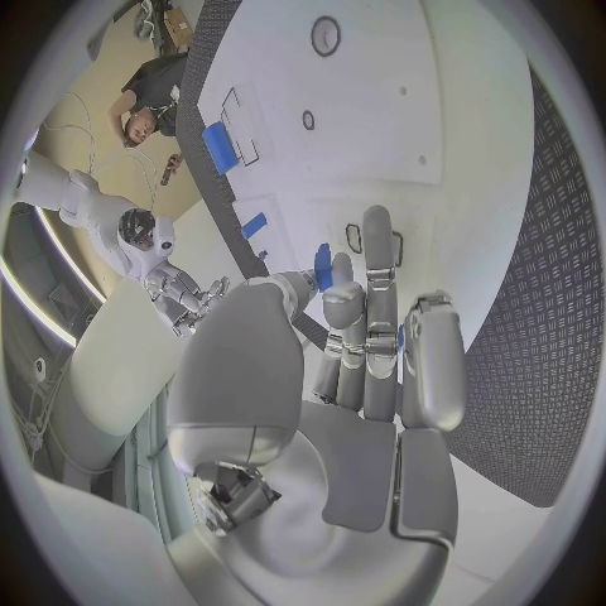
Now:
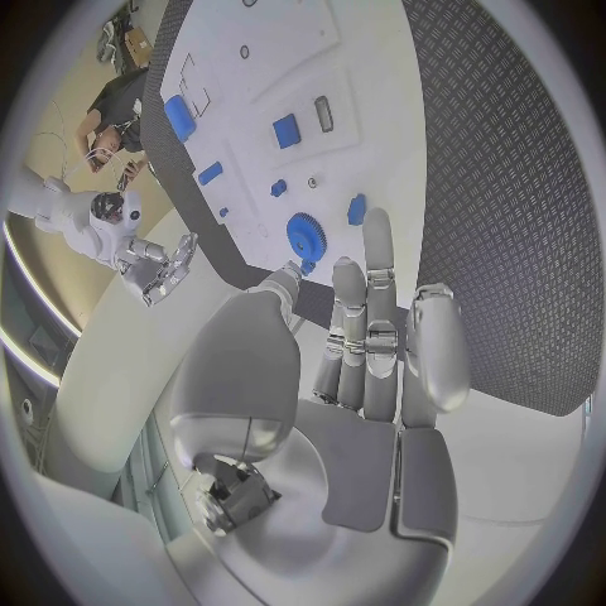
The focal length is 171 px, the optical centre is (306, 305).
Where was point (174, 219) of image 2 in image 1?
[206, 210]
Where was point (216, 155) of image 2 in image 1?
[261, 206]
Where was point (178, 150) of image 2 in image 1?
[217, 171]
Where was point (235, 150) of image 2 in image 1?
[283, 211]
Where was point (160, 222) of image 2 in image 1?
[191, 210]
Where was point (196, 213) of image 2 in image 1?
[231, 230]
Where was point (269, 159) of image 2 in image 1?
[321, 241]
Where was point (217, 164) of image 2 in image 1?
[261, 216]
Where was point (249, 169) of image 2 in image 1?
[296, 236]
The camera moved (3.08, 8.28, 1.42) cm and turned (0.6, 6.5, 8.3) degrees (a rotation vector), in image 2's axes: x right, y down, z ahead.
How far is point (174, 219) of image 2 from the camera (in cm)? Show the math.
Match in image 1: (206, 210)
Lens distortion: too large to triangulate
Depth ≈ 109.5 cm
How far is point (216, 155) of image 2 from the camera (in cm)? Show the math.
Match in image 1: (261, 206)
Lens distortion: too large to triangulate
Depth ≈ 19.9 cm
